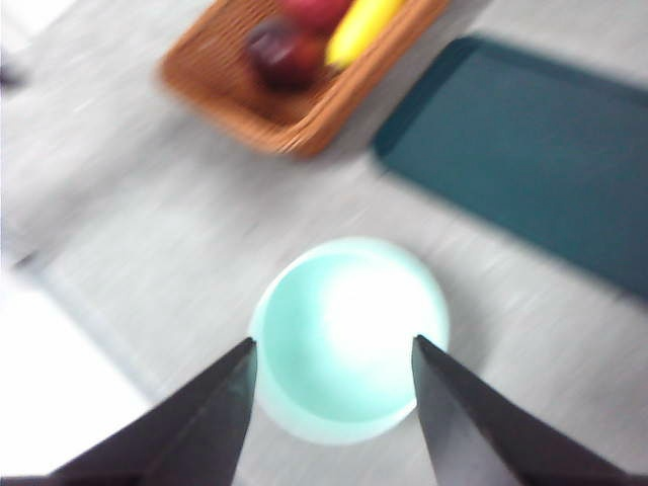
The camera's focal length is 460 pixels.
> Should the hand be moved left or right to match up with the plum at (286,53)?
Horizontally, the plum at (286,53) is offset from the gripper to the left.
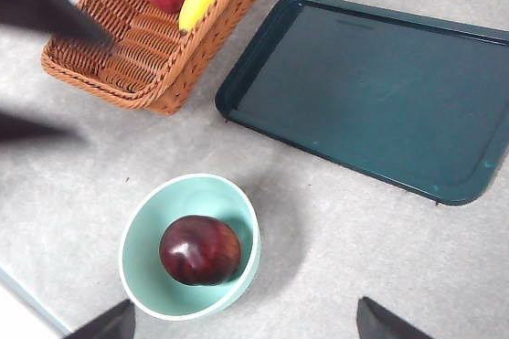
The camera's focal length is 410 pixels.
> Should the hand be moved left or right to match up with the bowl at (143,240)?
Horizontally, the bowl at (143,240) is offset from the gripper to the left.
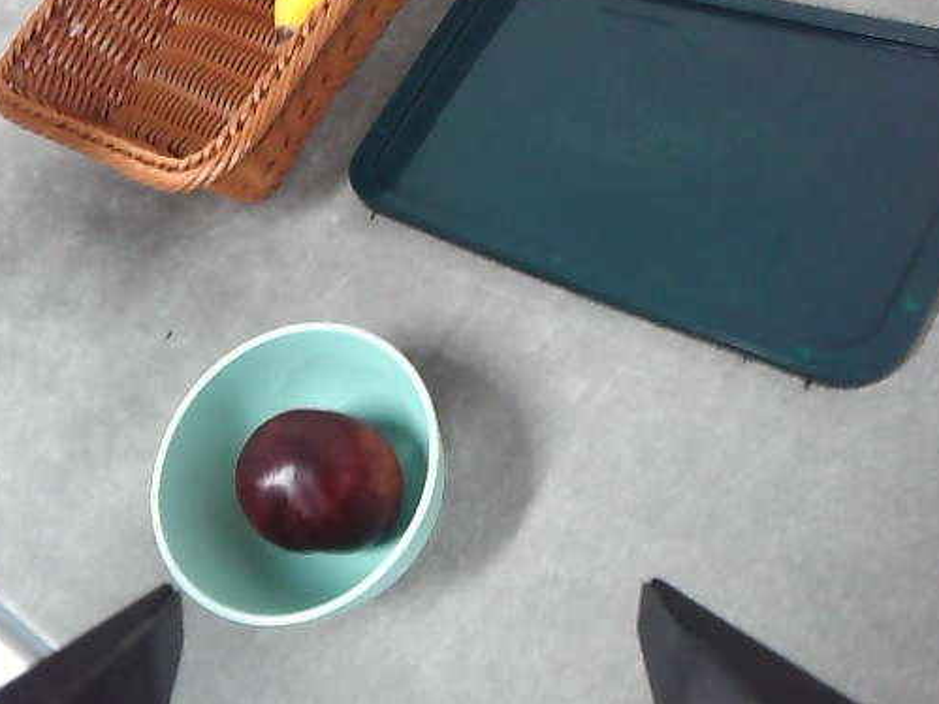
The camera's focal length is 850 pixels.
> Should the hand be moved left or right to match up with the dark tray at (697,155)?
Horizontally, the dark tray at (697,155) is offset from the gripper to the right.
